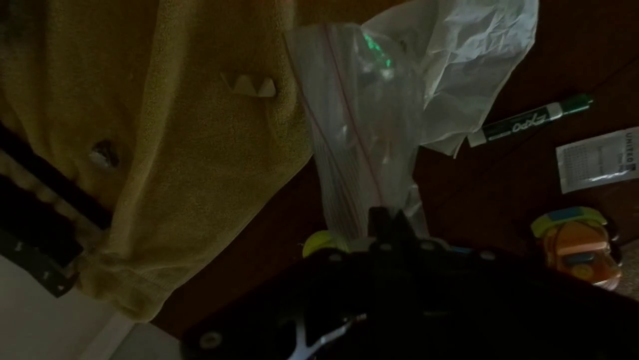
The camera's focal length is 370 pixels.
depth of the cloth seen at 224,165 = 49.8 cm.
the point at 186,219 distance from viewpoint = 56.1 cm.
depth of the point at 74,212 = 59.1 cm.
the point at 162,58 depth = 41.9 cm.
